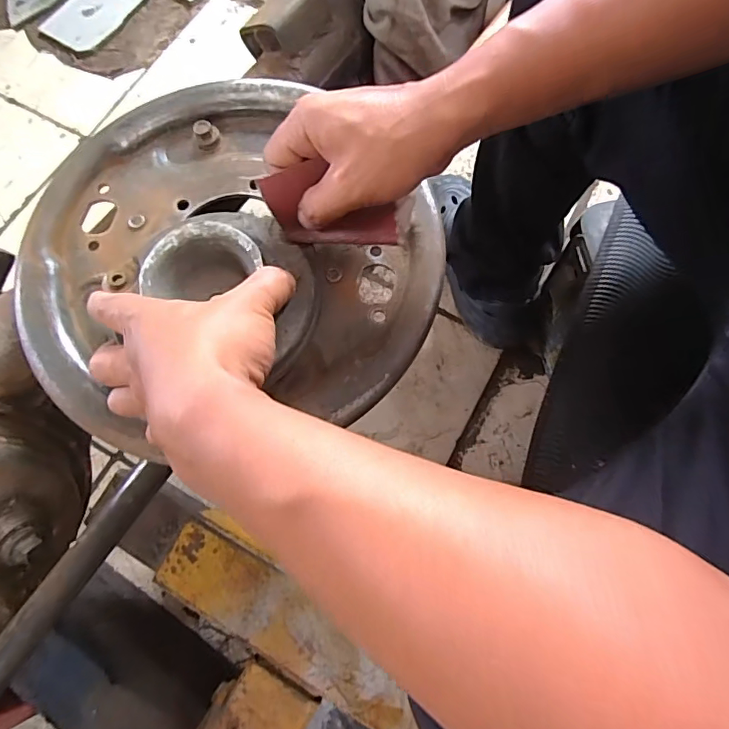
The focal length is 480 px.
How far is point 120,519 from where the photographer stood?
12.32 inches

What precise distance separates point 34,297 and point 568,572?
0.359 m

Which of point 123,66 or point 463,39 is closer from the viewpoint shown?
point 463,39

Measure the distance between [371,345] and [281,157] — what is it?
0.132 m

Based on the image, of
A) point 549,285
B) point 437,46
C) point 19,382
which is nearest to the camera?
point 19,382

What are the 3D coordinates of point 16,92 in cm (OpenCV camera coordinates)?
(-61.3, -48.3, 82.3)

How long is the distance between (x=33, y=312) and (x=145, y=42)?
79.9 cm

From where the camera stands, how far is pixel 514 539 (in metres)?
0.147

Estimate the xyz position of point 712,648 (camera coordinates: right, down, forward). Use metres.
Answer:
(0.085, 0.068, 0.121)

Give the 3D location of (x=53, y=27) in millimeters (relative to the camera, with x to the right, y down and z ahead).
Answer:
(-578, -629, 857)

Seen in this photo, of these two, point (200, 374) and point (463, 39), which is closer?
point (200, 374)

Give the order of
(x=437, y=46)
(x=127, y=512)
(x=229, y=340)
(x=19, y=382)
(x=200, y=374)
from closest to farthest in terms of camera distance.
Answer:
(x=200, y=374) < (x=229, y=340) < (x=127, y=512) < (x=19, y=382) < (x=437, y=46)

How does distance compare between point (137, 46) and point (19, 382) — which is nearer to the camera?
point (19, 382)

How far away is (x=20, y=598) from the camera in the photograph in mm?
362

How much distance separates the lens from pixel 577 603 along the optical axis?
0.130 metres

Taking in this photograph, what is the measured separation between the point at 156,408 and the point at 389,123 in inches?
7.27

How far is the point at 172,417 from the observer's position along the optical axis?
0.619 feet

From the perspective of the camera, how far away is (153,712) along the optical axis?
44.9cm

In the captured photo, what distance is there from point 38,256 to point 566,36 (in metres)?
0.361

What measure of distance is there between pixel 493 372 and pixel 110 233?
0.500m

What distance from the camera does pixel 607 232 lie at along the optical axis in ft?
1.590

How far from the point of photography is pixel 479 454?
65.2 cm

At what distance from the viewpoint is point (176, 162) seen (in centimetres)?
37.4
